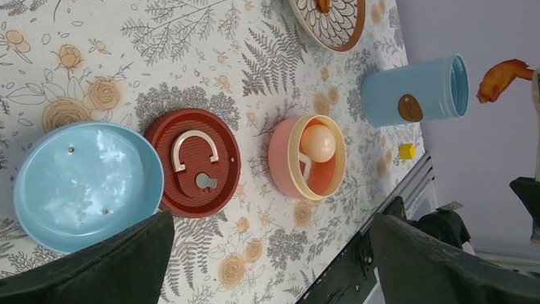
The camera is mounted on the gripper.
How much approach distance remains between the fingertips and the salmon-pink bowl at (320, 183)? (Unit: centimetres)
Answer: about 23.4cm
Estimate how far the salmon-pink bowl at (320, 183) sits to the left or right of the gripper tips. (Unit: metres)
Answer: right 0.062m
